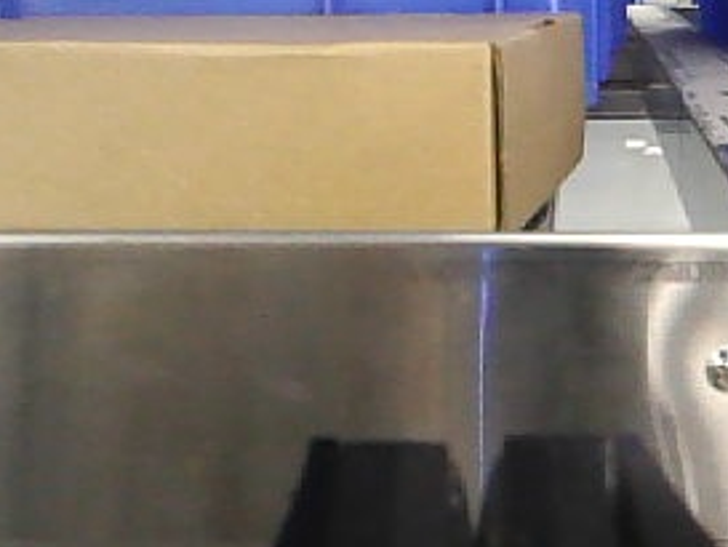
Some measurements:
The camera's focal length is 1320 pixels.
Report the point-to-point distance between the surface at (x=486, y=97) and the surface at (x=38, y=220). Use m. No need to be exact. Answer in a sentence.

The direct distance between the surface at (x=486, y=97) and the surface at (x=38, y=220) works out to 0.14 metres.

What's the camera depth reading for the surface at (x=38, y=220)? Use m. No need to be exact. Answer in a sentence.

From the viewpoint of this photo, the surface at (x=38, y=220) is 0.38 metres away.

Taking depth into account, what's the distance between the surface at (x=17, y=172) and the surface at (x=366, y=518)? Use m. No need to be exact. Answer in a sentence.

As the crow flies, the surface at (x=17, y=172) to the surface at (x=366, y=518) is 0.30 metres.

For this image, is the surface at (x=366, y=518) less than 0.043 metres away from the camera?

No

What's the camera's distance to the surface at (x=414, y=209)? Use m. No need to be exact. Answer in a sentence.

The surface at (x=414, y=209) appears at a camera distance of 0.35 metres.

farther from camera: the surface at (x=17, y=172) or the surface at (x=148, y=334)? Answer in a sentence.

In this photo, of the surface at (x=17, y=172) and the surface at (x=148, y=334), the more distant one is the surface at (x=17, y=172).

